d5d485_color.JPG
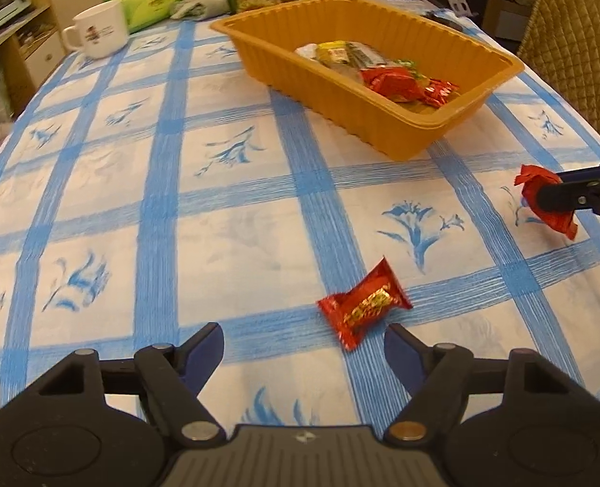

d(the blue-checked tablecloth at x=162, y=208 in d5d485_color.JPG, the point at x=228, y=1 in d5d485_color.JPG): 46.2 cm.
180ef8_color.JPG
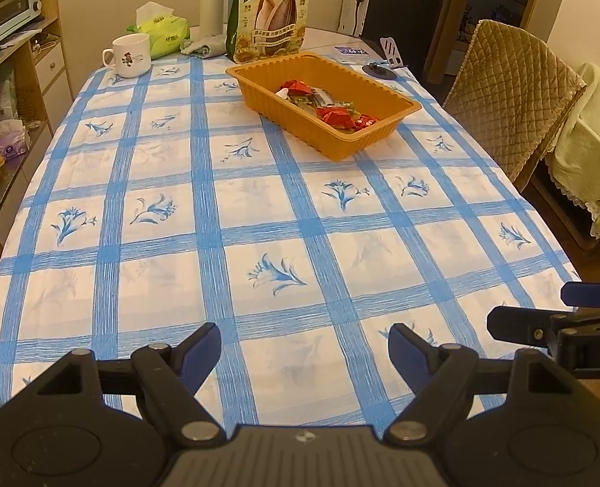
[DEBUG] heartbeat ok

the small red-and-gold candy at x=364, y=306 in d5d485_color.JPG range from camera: 18.7 cm.
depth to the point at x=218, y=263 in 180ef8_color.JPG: 36.9 cm.
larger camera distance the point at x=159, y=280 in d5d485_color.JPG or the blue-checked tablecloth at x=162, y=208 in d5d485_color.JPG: The blue-checked tablecloth at x=162, y=208 in d5d485_color.JPG.
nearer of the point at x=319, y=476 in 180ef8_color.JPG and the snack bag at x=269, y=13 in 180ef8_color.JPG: The point at x=319, y=476 in 180ef8_color.JPG.
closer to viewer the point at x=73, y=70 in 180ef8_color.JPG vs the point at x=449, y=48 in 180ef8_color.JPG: The point at x=73, y=70 in 180ef8_color.JPG.
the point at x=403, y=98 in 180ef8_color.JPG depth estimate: 55.8 cm.
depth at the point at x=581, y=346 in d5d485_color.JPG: 17.8 cm.
